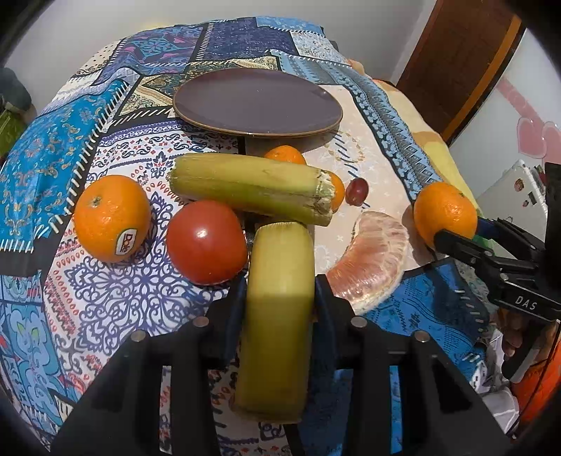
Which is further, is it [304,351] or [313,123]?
[313,123]

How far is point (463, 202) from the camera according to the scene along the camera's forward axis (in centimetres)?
13.2

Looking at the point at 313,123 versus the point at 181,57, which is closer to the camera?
the point at 313,123

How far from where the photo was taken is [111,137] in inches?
6.66

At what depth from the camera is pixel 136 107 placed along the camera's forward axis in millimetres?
197

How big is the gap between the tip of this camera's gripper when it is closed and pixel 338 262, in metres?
0.04

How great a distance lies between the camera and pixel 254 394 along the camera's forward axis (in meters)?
0.08

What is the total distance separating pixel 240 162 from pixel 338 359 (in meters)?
0.11

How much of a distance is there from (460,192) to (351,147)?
0.412ft

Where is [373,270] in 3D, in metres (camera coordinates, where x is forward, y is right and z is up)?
(0.126, 0.058, -0.028)

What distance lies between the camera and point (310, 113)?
225 mm

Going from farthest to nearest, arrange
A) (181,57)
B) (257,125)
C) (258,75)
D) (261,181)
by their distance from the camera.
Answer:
(181,57)
(258,75)
(257,125)
(261,181)

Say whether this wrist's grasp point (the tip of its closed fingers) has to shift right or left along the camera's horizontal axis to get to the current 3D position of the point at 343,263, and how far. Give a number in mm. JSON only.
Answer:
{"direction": "right", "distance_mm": 40}

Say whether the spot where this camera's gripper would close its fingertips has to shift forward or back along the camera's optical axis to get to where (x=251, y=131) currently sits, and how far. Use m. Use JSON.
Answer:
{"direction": "forward", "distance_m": 0.038}

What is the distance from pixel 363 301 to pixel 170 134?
8.59 inches

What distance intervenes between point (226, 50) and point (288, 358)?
1.641 feet

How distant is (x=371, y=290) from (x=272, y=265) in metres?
0.06

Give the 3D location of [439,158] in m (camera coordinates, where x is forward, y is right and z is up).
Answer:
(0.257, 0.246, 0.106)

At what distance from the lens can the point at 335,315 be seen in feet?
0.28

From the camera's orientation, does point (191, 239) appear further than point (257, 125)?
No

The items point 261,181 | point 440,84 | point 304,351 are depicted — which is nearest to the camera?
point 304,351

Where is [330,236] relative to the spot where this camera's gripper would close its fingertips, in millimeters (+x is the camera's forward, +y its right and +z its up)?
(27, 37, 27)

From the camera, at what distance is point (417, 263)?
6.40 inches

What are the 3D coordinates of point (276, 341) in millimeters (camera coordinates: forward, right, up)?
(92, -3, -54)

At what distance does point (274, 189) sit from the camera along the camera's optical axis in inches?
4.49

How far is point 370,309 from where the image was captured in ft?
0.39

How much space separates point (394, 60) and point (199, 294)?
238.9 cm
